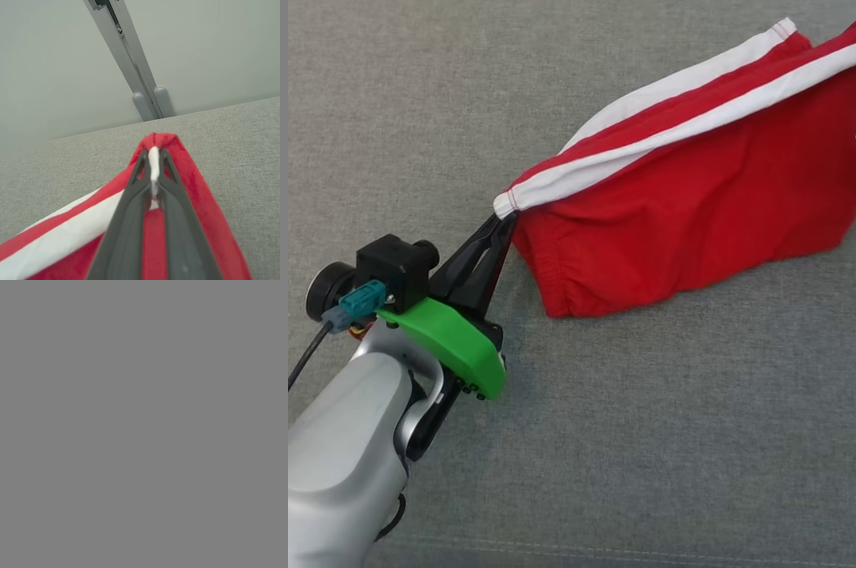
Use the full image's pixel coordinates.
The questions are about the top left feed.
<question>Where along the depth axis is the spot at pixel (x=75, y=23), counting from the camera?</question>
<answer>17.4 inches</answer>
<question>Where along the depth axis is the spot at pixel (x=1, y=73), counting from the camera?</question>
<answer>22.6 inches</answer>
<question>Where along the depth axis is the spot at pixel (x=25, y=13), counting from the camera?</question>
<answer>17.1 inches</answer>
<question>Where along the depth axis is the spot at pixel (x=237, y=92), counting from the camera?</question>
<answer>20.7 inches</answer>
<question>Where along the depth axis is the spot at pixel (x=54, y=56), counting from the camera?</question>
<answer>20.2 inches</answer>
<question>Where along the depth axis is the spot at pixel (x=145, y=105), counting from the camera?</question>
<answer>23.6 inches</answer>
